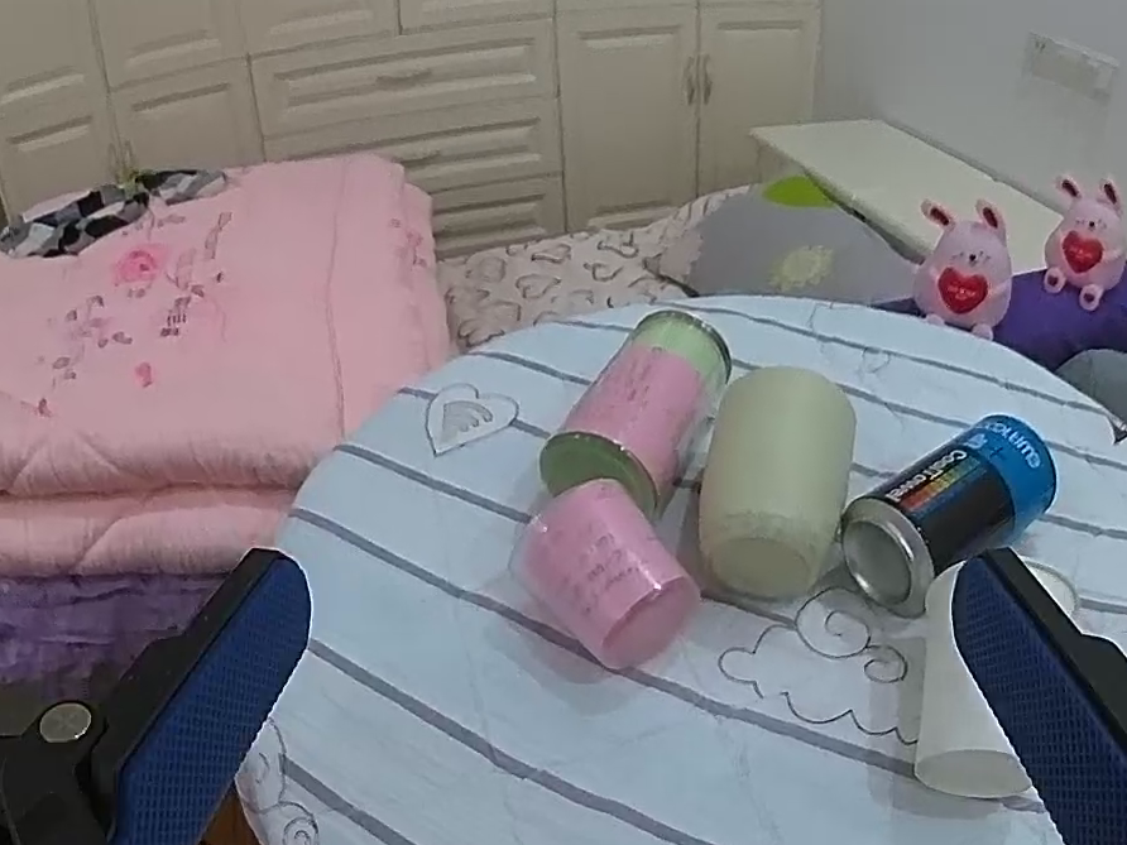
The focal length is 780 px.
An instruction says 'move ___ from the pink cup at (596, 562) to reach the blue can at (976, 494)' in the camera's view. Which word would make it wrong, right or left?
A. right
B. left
B.
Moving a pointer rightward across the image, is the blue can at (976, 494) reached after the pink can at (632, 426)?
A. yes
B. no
A.
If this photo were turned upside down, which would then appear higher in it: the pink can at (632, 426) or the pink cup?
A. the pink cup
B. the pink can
A.
